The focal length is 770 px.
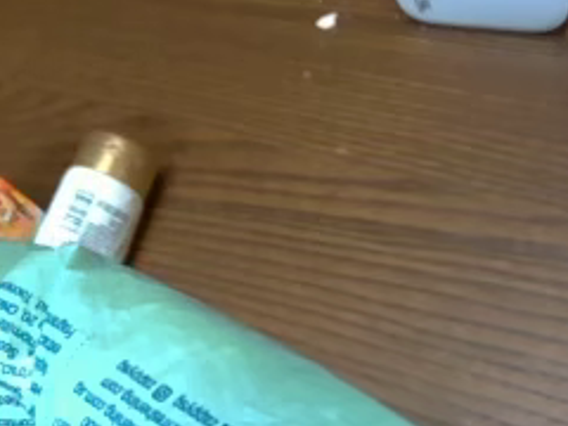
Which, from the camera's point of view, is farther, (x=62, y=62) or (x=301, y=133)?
(x=62, y=62)

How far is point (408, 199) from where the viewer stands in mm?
410

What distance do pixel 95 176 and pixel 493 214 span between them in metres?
0.208

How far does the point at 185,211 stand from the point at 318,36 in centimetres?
13.2

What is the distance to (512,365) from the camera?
1.181 feet

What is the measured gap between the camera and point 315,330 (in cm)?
39.6

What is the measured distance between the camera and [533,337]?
362 mm

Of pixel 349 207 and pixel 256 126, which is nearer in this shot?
pixel 349 207

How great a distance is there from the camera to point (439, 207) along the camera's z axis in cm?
40.3

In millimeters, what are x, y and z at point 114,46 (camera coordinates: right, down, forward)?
(-118, -116, 529)

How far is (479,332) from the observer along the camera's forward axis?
1.216ft

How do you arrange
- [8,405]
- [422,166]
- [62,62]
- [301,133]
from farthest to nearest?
[62,62], [301,133], [422,166], [8,405]

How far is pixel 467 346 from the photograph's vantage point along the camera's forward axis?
370 millimetres

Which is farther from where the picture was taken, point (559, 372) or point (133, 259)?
point (133, 259)

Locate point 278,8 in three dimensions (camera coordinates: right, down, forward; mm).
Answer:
(-6, -128, 493)

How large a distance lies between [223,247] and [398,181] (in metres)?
0.101

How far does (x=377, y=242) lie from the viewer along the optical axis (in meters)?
0.406

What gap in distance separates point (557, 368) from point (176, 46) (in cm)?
30.3

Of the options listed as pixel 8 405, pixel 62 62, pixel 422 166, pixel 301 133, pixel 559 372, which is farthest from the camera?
pixel 62 62

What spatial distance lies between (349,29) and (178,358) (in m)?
0.403

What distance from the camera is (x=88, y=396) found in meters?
0.085

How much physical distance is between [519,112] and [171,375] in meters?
0.357

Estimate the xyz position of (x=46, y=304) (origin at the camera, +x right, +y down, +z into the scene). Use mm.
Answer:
(-31, 12, 98)
